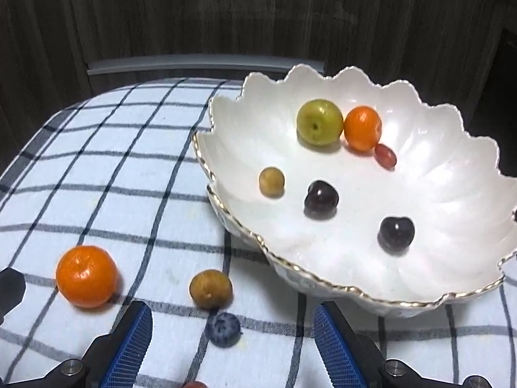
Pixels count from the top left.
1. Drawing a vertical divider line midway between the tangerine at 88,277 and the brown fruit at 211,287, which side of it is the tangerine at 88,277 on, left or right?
left
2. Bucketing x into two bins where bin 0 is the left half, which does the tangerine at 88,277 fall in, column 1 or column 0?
column 0
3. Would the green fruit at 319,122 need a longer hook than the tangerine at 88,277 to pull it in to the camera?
yes
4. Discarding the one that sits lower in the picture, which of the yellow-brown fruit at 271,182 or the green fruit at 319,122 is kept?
the green fruit
